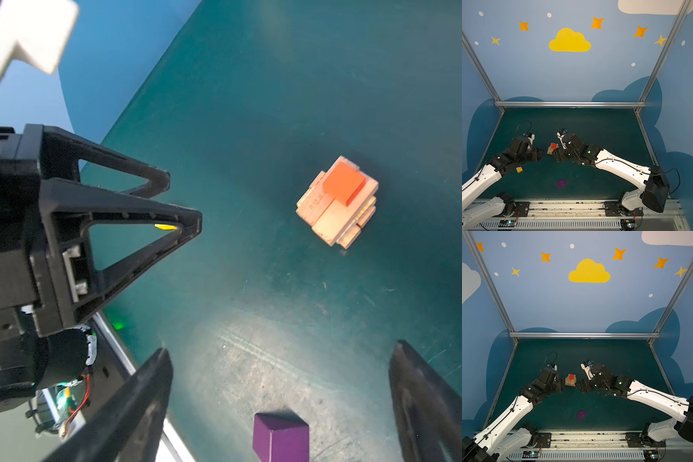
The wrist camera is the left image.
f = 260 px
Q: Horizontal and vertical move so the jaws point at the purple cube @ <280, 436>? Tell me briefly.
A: 1.1 cm to the right and 19.1 cm down, then it's aligned.
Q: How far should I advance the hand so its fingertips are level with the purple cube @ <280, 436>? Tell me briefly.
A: I'd say 6.3 cm.
